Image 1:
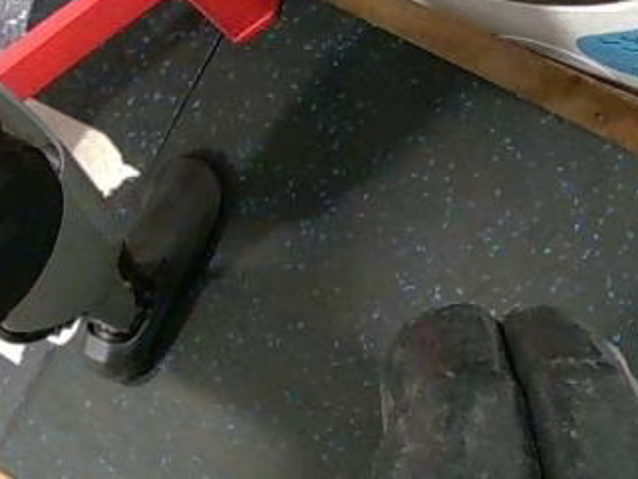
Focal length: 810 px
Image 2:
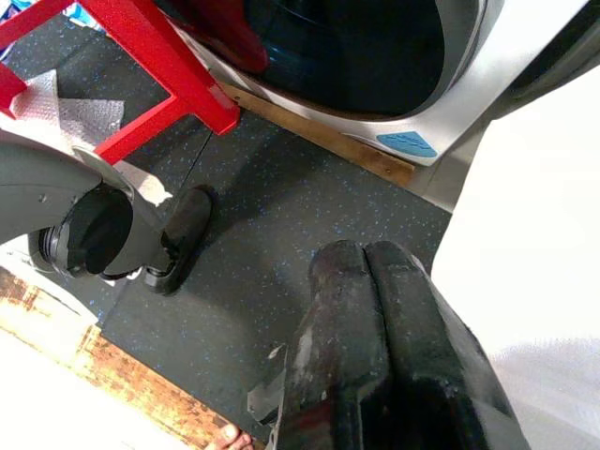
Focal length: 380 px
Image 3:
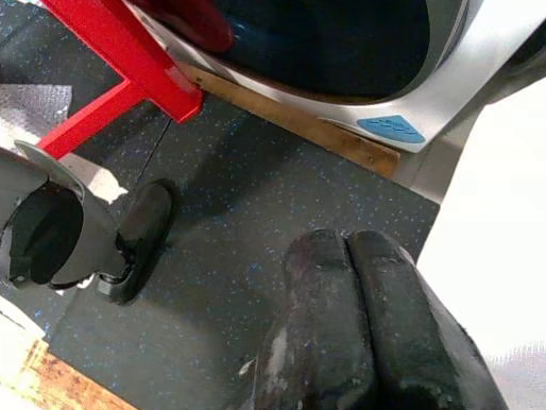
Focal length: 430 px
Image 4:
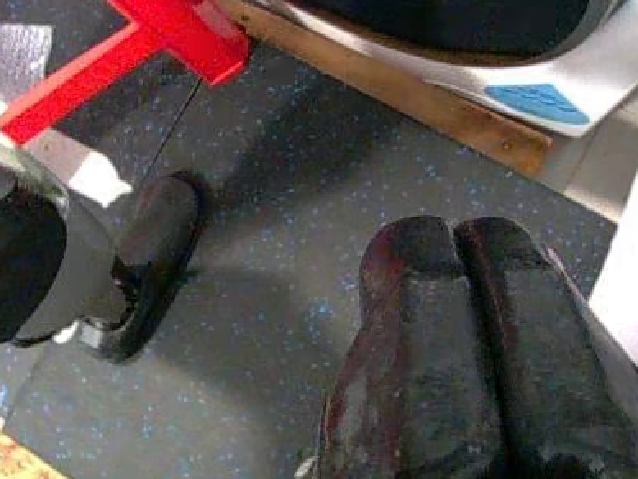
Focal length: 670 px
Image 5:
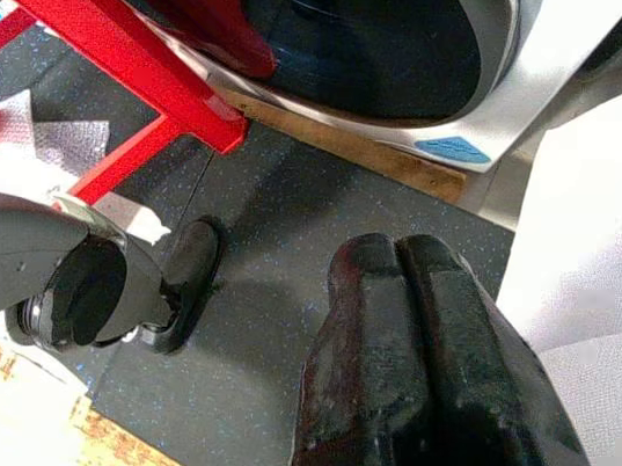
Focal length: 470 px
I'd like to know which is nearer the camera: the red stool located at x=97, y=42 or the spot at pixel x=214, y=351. the red stool located at x=97, y=42
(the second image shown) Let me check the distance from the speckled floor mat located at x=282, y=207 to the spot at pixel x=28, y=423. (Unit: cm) 66.6cm
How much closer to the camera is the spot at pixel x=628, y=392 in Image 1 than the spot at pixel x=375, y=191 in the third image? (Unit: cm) 59.8cm
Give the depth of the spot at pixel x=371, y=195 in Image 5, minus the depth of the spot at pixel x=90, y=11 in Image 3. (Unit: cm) 20.2cm
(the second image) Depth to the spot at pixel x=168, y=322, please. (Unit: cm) 68.0cm
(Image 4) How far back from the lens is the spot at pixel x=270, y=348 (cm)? 68.5cm
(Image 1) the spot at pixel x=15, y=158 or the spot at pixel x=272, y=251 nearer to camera the spot at pixel x=15, y=158
